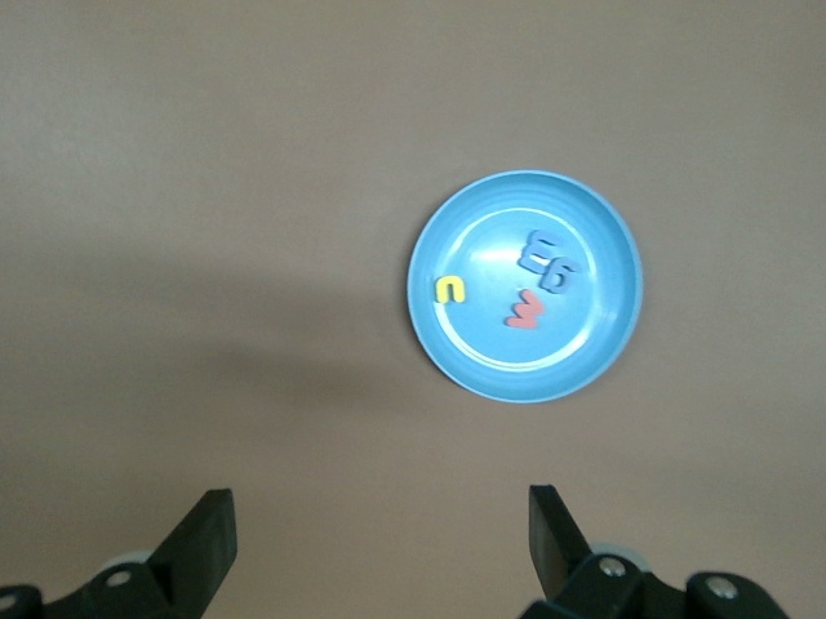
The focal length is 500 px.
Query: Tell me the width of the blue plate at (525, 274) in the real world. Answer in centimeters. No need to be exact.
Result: 20cm wide.
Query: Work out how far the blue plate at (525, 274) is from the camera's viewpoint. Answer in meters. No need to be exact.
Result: I'd say 0.44m.
